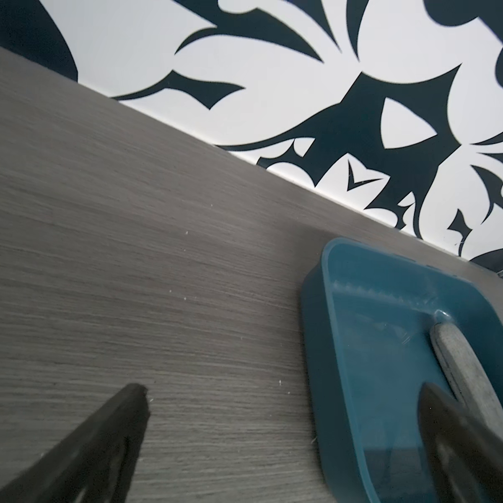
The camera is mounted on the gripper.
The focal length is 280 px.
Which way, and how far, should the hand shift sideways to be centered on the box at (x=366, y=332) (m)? Right by 0.123 m
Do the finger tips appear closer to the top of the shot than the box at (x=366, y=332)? No
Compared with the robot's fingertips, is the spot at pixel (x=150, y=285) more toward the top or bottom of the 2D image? Top
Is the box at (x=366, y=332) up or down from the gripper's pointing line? Down
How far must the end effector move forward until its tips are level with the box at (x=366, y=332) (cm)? 21.7 cm
